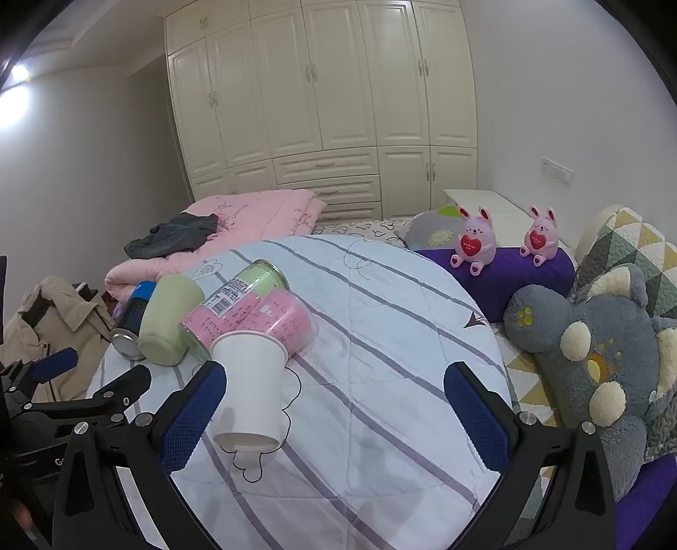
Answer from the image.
Where along the depth axis is the spot at pixel [147, 292], counting from the camera?
1: 14.8 cm
2: 31.4 cm
Answer:
2: 31.4 cm
Where along the depth axis is the spot at pixel [218, 393], counting from the camera?
1: 9.9 cm
2: 21.7 cm
Answer:
1: 9.9 cm
Where along the depth axis is the spot at pixel [365, 335], counting from the camera?
1: 139.6 cm
2: 48.0 cm
3: 81.8 cm
4: 28.1 cm
Answer:
4: 28.1 cm
Where along the depth axis is the spot at pixel [469, 248], counting from the camera?
1: 117.9 cm
2: 57.6 cm
Answer:
2: 57.6 cm
Where along the depth axis is the spot at pixel [526, 116], counting from the camera?
1: 156.0 cm
2: 86.5 cm
Answer:
2: 86.5 cm
